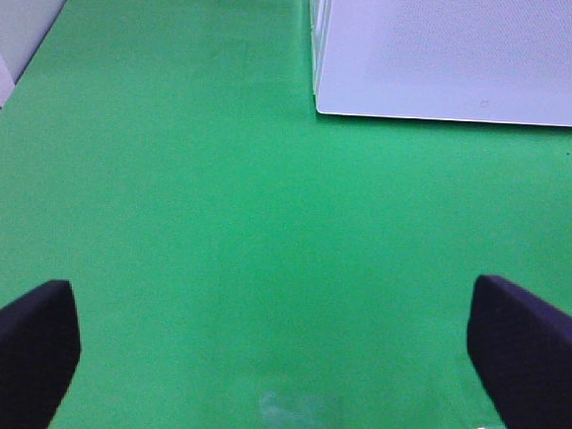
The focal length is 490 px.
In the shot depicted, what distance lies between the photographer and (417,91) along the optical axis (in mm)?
510

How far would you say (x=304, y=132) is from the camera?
53.8cm

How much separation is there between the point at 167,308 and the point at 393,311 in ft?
0.602

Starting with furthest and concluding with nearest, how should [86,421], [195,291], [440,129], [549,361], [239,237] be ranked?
1. [440,129]
2. [239,237]
3. [195,291]
4. [86,421]
5. [549,361]

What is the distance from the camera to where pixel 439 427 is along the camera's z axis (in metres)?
0.352

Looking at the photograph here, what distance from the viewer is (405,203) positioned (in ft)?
1.573

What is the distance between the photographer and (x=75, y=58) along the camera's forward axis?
60.5 centimetres

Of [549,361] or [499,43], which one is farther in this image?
[499,43]

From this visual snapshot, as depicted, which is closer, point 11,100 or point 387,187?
point 387,187

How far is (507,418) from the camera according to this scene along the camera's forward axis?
108 millimetres

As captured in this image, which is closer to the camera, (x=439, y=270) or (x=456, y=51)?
(x=439, y=270)

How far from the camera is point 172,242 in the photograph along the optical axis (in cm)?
43.7

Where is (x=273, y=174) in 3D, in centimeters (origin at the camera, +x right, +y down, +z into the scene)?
(-1.3, -4.1, 49.6)

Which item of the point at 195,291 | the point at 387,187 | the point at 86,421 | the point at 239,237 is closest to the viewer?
the point at 86,421

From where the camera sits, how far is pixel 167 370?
0.366 metres

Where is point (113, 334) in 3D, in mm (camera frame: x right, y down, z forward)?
(-133, 92, 381)

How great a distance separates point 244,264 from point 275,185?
9.7 centimetres

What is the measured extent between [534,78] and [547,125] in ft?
0.277

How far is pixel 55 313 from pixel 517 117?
54.4 centimetres

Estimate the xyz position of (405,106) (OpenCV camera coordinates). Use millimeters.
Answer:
(130, -118, 526)

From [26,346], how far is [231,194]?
381 mm

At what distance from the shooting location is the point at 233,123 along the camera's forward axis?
0.542m

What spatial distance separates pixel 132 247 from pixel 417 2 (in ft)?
1.099
